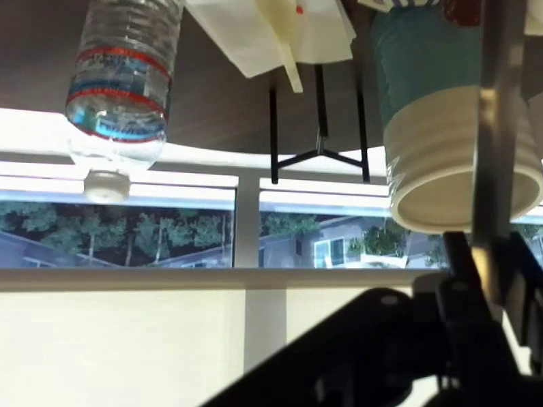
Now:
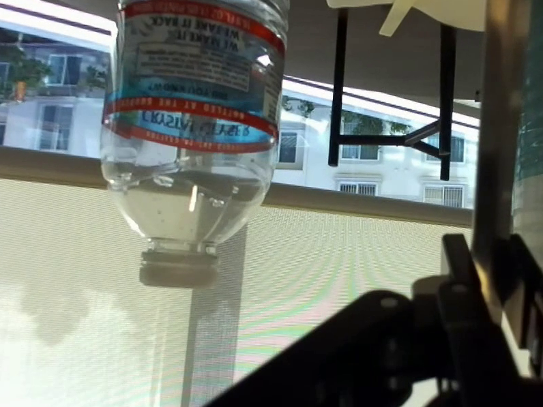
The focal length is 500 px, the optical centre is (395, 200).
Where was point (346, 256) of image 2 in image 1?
hidden
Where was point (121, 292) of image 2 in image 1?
[185, 377]
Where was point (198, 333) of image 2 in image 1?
hidden
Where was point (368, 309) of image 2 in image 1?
on the gripper
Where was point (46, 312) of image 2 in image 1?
[128, 399]
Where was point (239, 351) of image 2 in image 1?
out of view
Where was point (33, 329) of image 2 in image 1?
out of view
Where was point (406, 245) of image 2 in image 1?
hidden
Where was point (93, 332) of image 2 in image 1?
out of view
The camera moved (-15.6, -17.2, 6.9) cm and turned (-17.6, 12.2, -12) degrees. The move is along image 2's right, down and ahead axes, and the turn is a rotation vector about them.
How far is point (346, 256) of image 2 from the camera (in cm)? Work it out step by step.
Same point in image 1: hidden, so can't triangulate
Depth ≈ 82.2 cm
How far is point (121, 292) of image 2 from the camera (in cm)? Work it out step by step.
Same point in image 1: (185, 377)
Lens distortion: small
With the camera's turn undone = (185, 377) rotated by (17.6, -12.2, 12) degrees = (40, 167)
Parallax in y = 167 - 292 = -125 px
Pixels from centre = 167 - 200 = -33 px
Depth = (focal length × move down - pixels from centre × move ahead) / parallax = (500 × (-17.2) - (-33) × 6.9) / (-125) = (-8600 - (-227.7)) / (-125) = -8372.3 / (-125) = 67.0 cm
